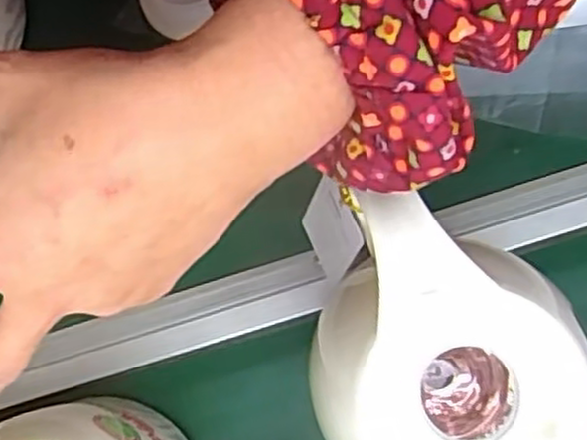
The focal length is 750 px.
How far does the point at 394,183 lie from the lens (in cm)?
27.1

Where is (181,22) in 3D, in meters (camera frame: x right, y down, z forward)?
(-0.078, -0.137, 0.515)

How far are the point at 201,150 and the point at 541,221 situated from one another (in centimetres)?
31.6

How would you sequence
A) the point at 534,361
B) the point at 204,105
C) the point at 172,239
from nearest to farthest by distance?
the point at 204,105
the point at 172,239
the point at 534,361

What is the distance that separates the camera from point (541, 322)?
301 millimetres

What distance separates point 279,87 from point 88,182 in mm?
66

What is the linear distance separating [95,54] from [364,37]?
3.43 inches

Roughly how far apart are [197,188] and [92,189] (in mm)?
33

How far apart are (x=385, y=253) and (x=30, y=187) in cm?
14.5

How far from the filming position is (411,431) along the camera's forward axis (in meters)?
0.317

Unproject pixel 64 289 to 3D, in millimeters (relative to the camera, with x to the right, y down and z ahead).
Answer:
(-76, 23, 252)

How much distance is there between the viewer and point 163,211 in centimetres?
24.5

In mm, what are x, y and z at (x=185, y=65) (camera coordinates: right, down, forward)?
(-34, -48, 232)

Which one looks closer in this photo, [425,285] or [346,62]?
[346,62]

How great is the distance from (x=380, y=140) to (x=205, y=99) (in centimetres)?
6.9

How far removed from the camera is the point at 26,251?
24.2 centimetres

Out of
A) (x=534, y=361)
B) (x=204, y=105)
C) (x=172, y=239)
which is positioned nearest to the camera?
(x=204, y=105)

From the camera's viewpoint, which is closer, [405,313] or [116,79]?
[116,79]

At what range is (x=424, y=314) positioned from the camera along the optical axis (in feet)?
1.029

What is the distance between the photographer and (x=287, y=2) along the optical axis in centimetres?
23.1

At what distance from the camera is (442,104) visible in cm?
23.5

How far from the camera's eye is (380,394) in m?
0.318

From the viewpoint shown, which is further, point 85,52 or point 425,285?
point 425,285
